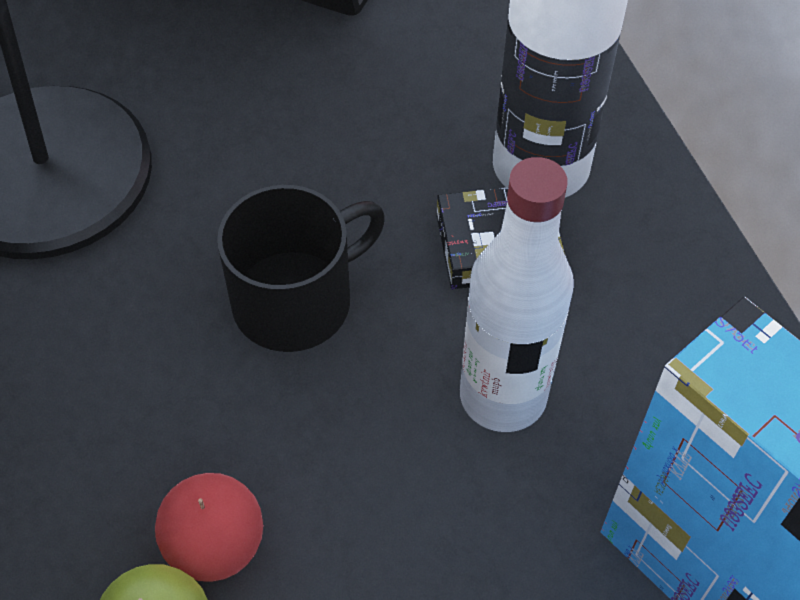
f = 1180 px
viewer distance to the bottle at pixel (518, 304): 67 cm
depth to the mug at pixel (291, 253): 86 cm
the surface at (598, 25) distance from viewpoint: 75 cm
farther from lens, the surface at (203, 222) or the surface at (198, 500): the surface at (203, 222)
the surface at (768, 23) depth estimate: 128 cm
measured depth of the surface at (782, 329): 58 cm
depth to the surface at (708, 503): 62 cm
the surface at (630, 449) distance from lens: 78 cm
